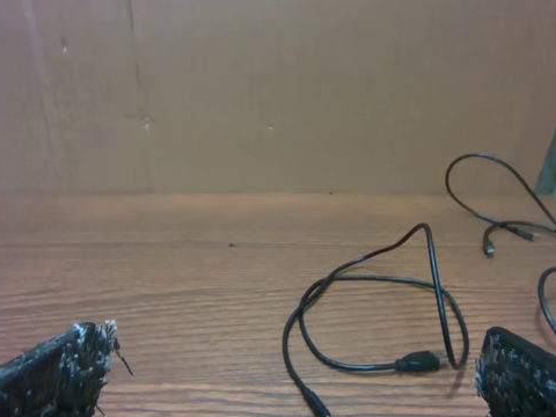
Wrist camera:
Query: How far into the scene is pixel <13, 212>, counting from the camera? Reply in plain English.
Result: About 0.568 m from the camera.
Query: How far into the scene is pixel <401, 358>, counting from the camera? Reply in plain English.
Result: About 0.308 m from the camera.
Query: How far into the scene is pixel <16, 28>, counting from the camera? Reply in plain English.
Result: About 0.537 m from the camera.
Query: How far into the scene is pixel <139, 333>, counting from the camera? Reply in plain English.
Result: About 0.348 m from the camera.
